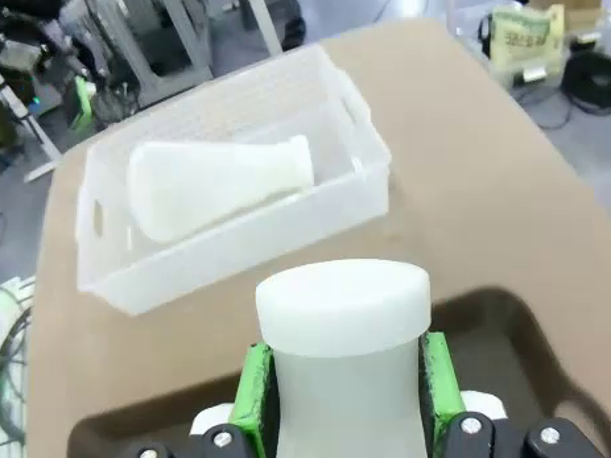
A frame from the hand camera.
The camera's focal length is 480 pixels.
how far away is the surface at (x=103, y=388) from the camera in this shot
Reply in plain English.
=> Roughly 40.1 centimetres from the viewpoint.
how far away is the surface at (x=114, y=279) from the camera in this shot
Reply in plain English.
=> Roughly 38.3 centimetres from the viewpoint.
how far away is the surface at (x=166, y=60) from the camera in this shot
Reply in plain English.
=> Roughly 232.1 centimetres from the viewpoint.
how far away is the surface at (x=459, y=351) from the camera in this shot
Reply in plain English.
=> Roughly 32.9 centimetres from the viewpoint.
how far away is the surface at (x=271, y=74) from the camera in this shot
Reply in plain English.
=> Roughly 49.9 centimetres from the viewpoint.
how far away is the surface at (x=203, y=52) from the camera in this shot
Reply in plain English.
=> Roughly 223.8 centimetres from the viewpoint.
